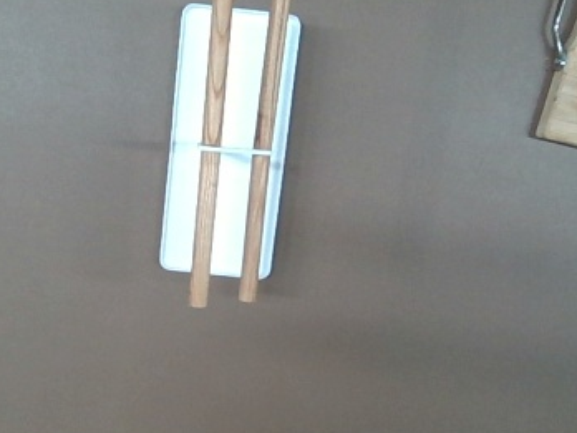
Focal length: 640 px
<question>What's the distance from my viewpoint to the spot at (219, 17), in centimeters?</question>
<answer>Depth: 46.2 cm.</answer>
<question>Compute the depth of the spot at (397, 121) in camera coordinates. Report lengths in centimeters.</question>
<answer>Roughly 62.2 cm from the viewpoint.</answer>
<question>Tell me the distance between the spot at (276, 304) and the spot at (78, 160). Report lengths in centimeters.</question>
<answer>My estimate is 23.3 cm.</answer>
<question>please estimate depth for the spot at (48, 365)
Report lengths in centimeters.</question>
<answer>60.9 cm or so.</answer>
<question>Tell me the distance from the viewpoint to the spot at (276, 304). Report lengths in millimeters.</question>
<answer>Approximately 629 mm.</answer>
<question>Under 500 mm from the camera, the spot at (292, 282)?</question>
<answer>no</answer>
